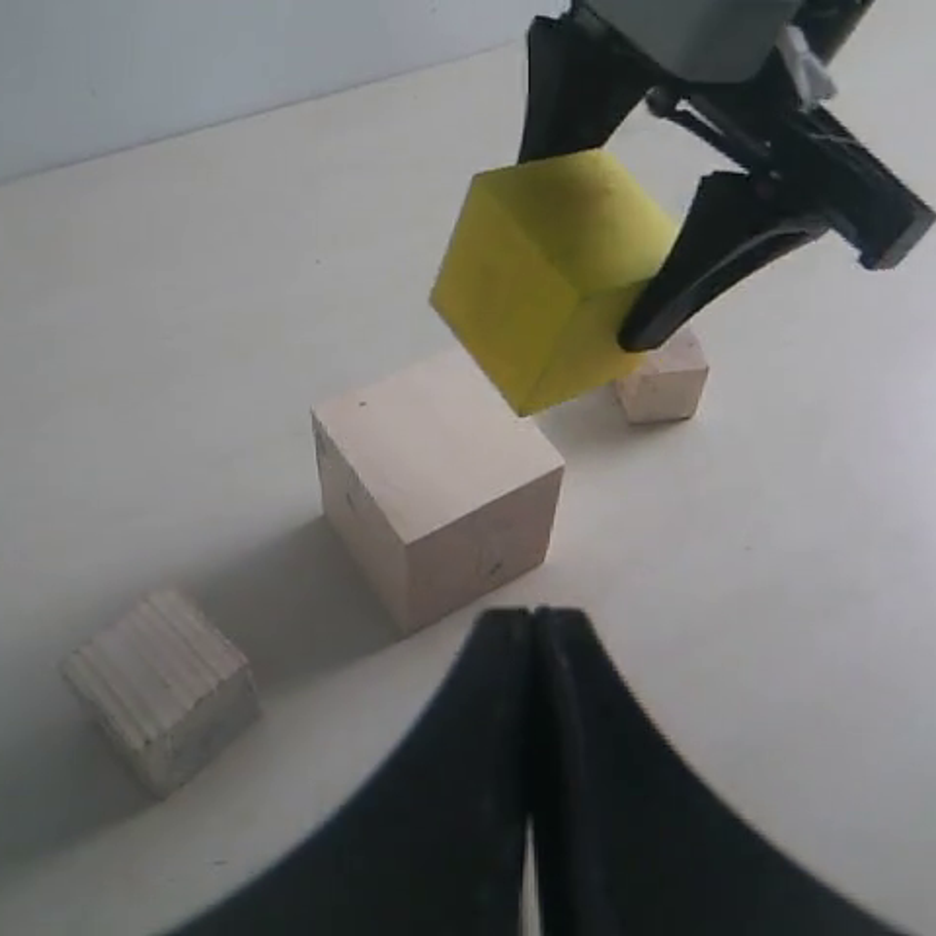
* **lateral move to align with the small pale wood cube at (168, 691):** 5.3 inches left.
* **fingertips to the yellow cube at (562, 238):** 7.2 inches.
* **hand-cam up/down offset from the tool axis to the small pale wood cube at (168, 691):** 5.7 inches down.
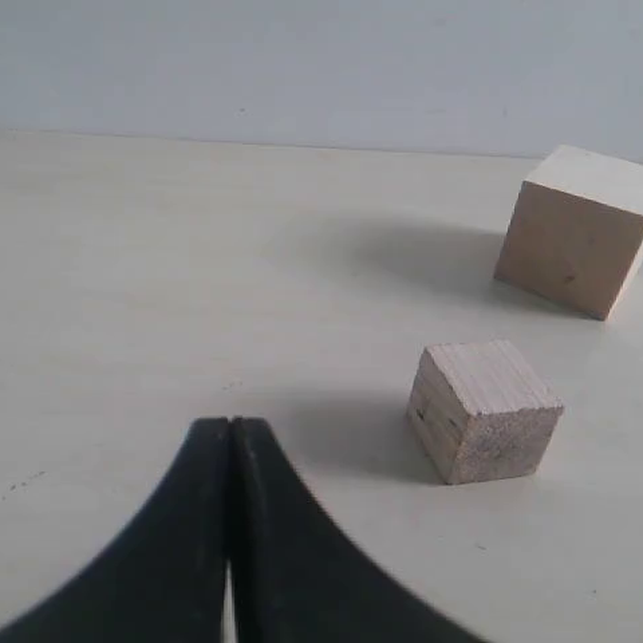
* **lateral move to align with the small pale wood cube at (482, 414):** 4.5 inches right.
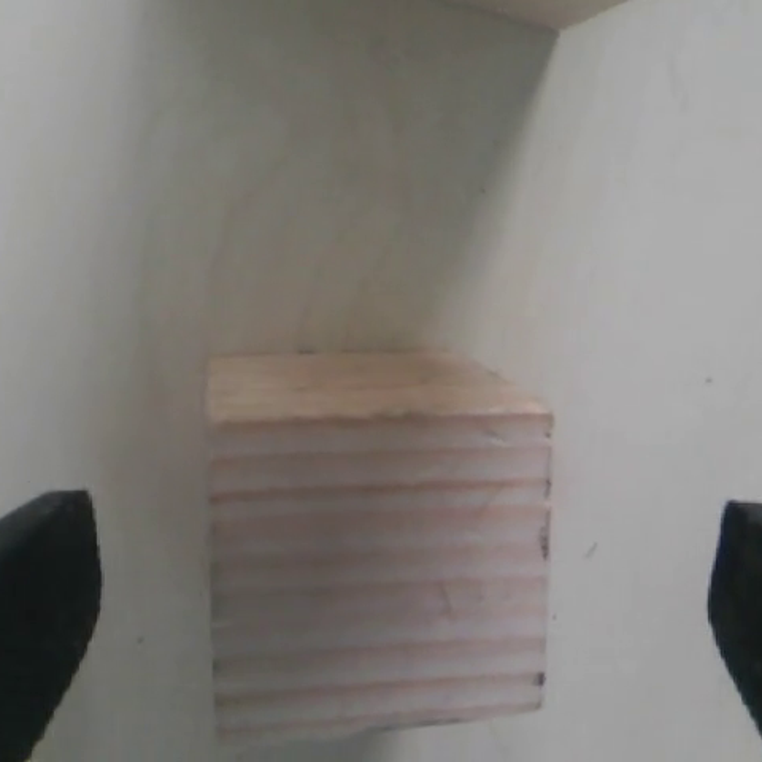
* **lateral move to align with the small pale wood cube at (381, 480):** 0.2 inches left.
